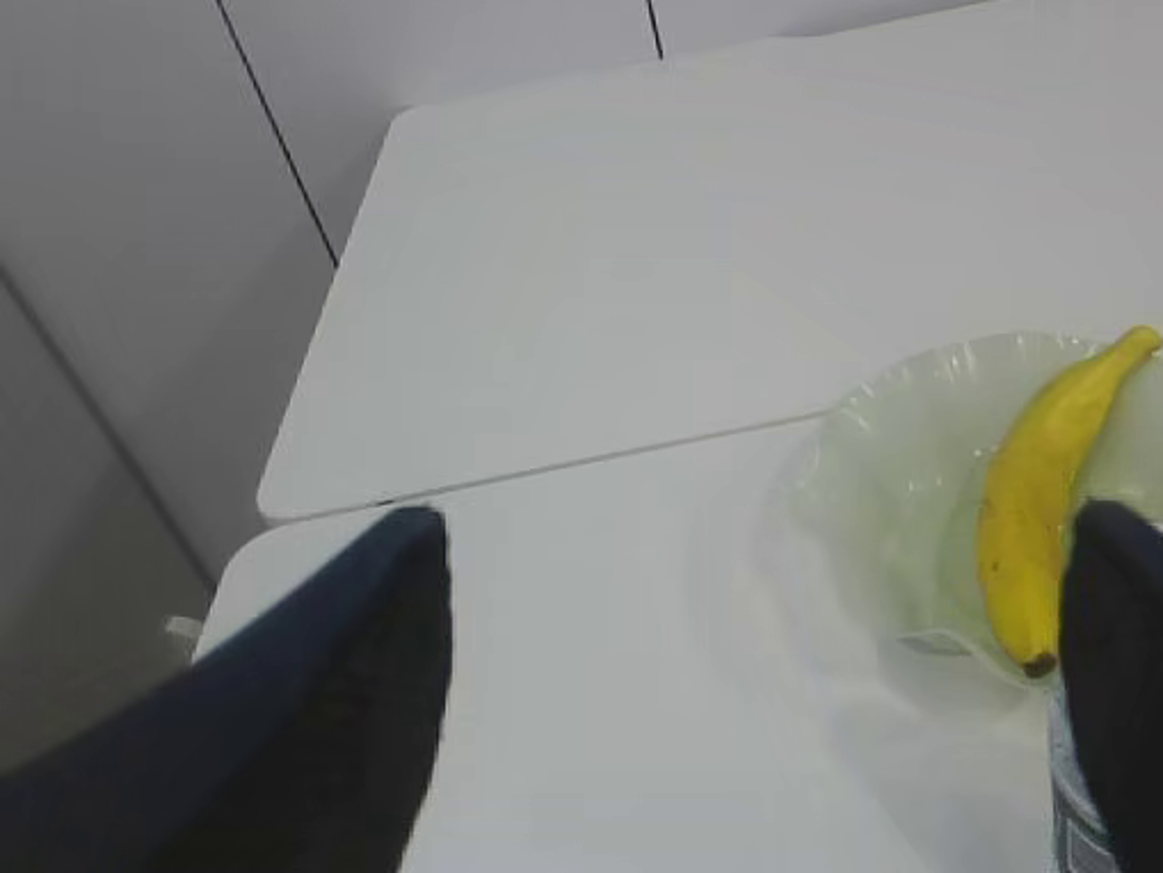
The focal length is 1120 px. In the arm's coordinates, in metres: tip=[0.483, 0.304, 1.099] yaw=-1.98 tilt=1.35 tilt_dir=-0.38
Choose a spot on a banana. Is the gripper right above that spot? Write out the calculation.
Banana: pixel (1040, 487)
Spot straight below the gripper: below the image
Offset right in the image ≈ 0.106 m
Offset up in the image ≈ 0.309 m
Image right, in the arm's axes = (cos(yaw), sin(yaw)) = (cos(-1.98), sin(-1.98)) = (-0.398, -0.917)
Image up, in the arm's axes = (-sin(yaw), cos(yaw)) = (0.917, -0.398)
Move = offset right · image right + offset up · image up = 0.106 · (-0.398, -0.917) + 0.309 · (0.917, -0.398) = (0.241, -0.220) m
Goal = tip + move = (0.483, 0.304) + (0.241, -0.220) = (0.724, 0.084) m
Length of the move = √(0.241² + (-0.220)²) = 0.326 m
Lined up (within 0.02 m)? 0.326 ≥ 0.02, so no
